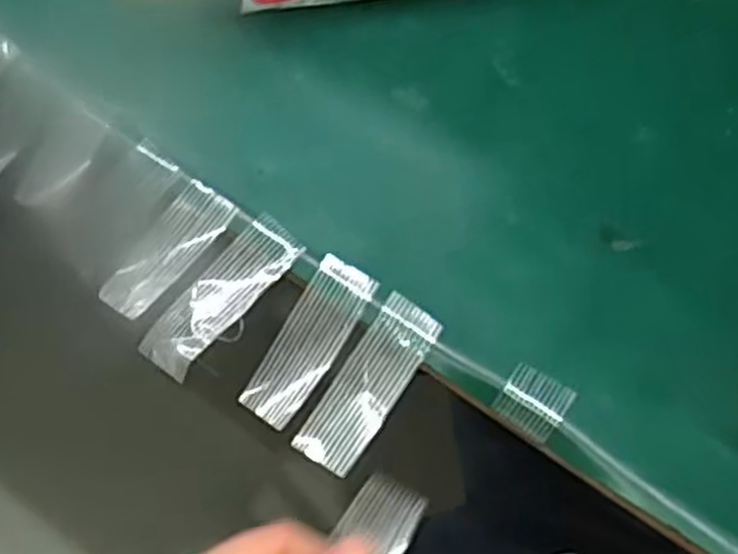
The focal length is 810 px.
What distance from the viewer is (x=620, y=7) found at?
0.332m

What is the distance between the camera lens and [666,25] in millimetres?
333

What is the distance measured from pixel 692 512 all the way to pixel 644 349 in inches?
2.02

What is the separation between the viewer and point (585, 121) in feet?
1.007

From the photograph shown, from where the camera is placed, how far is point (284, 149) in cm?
28.5

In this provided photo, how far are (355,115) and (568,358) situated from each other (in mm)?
111

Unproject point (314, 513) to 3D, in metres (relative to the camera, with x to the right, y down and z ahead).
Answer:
(-0.066, 0.273, 0.930)

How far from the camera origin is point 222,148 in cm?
28.4

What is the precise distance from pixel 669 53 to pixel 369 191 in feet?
0.436

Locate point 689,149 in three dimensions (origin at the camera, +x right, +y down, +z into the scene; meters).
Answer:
(0.114, -0.046, 0.311)

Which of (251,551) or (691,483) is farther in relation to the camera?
(691,483)

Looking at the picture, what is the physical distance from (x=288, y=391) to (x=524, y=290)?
0.086 m

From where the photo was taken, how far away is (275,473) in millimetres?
935

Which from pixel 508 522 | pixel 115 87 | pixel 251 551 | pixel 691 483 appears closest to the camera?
pixel 251 551

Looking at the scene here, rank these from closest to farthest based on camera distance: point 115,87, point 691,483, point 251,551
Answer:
point 251,551 < point 691,483 < point 115,87

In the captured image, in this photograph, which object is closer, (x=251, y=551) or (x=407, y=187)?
(x=251, y=551)

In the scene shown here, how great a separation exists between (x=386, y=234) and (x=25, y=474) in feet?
3.124

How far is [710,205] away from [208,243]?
0.579 ft

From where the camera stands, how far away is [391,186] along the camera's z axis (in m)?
0.285

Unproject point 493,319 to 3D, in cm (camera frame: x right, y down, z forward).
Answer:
(4.0, 1.4, 27.4)

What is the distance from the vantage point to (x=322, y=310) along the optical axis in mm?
268

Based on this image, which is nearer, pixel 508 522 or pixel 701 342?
pixel 701 342

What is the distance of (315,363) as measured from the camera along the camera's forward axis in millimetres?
265
